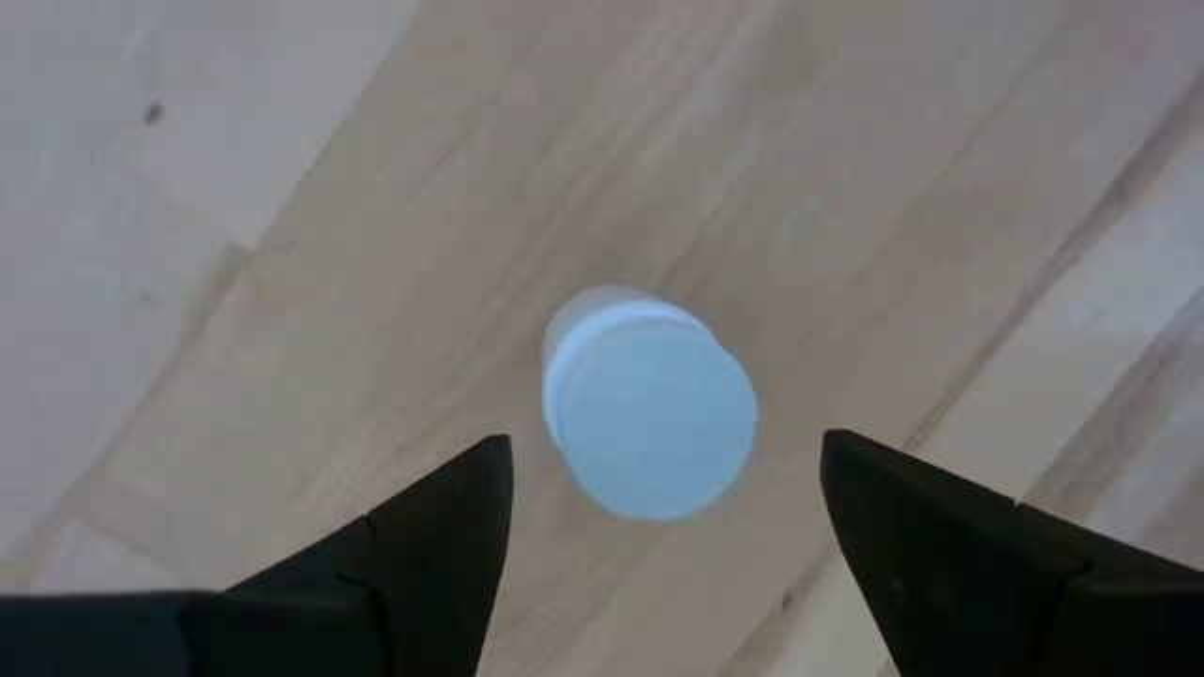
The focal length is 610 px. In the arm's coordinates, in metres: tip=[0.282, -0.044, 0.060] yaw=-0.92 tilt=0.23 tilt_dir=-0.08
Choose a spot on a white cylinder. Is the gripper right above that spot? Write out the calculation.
White cylinder: pixel (649, 397)
Spot straight below the gripper: (663, 450)
Gap right in the picture ≈ -0.003 m
Gap up in the picture ≈ 0.011 m
Picture right, in the arm's axes = (cos(yaw), sin(yaw)) = (cos(-0.92), sin(-0.92)) = (0.606, -0.796)
Picture up, in the arm's axes = (-sin(yaw), cos(yaw)) = (0.796, 0.606)
Move = gap right × picture right + gap up × picture up = -0.003 × (0.606, -0.796) + 0.011 × (0.796, 0.606) = (0.007, 0.009) m
Goal = tip + move = (0.282, -0.044) + (0.007, 0.009) = (0.289, -0.035) m
Distance to move = √(0.007² + 0.009²) = 0.011 m
Lined up (within 0.02 m)? 0.011 < 0.02, so yes
